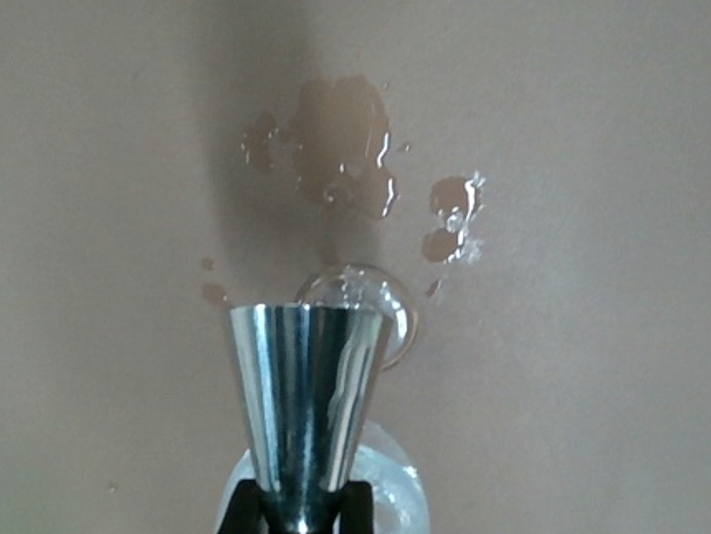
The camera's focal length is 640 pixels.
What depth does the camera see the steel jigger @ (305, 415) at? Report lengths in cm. Looks like 13.6 cm.
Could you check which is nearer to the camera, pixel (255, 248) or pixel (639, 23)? Pixel (639, 23) is nearer the lens.
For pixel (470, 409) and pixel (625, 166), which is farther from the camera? Pixel (470, 409) sits farther back.
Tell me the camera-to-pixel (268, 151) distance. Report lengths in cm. 31.3 cm from the camera.
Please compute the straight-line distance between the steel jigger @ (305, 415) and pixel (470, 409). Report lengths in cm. Straight line: 25.5 cm.
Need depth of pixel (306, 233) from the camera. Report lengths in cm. Maybe 33.1 cm.
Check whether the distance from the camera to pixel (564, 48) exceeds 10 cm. yes
